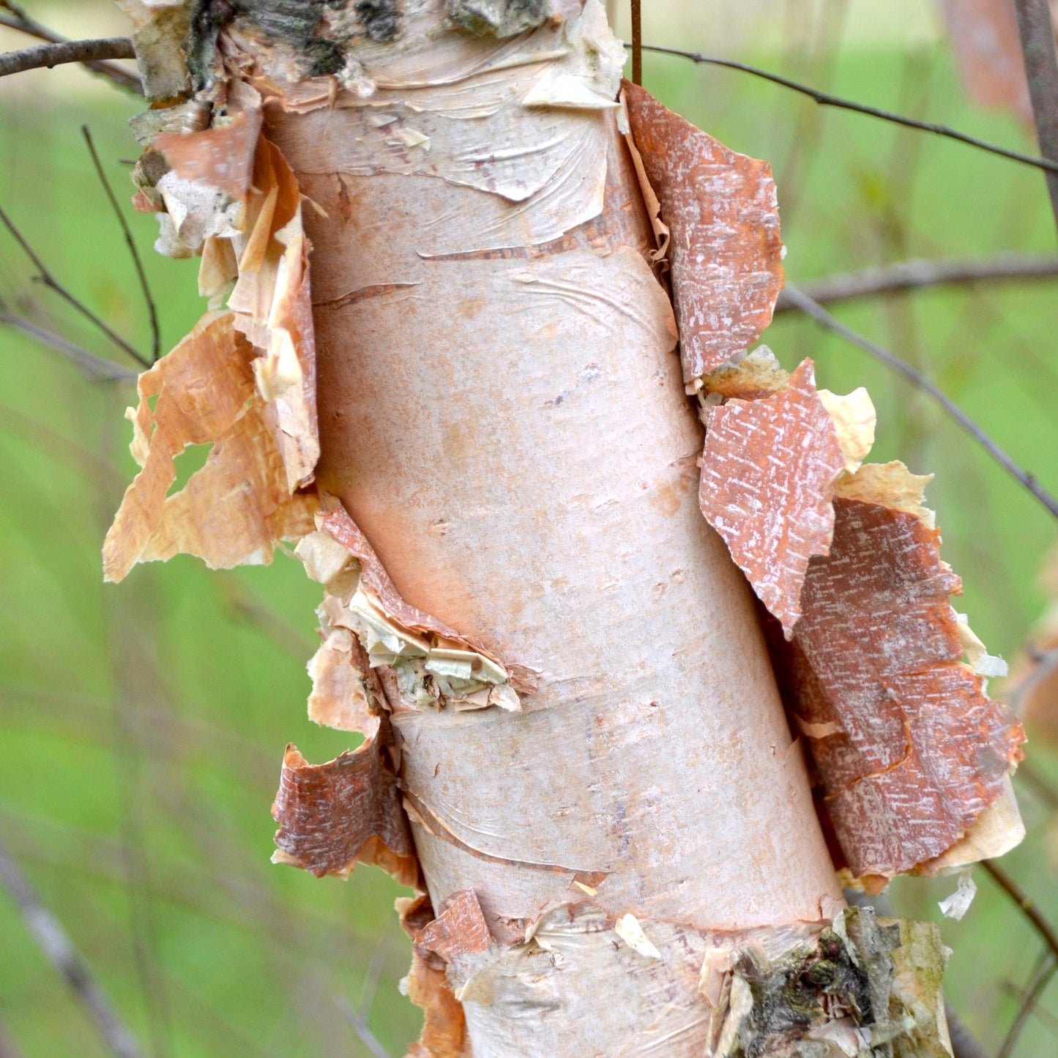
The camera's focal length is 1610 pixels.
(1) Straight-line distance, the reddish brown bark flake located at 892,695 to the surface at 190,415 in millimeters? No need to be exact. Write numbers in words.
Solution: One hundred thirty-five millimetres
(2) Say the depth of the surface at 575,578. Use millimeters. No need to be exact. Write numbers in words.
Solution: Two hundred sixty-six millimetres
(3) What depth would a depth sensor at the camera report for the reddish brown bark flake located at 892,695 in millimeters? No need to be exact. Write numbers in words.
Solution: Two hundred ninety millimetres
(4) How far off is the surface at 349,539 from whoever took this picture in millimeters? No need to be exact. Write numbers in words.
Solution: Two hundred seventy millimetres
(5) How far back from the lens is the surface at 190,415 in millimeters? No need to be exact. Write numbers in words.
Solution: Two hundred eighty-eight millimetres
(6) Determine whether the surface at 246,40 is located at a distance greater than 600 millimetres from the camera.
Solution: Nope
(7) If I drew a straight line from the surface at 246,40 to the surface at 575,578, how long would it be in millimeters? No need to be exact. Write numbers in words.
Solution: One hundred one millimetres
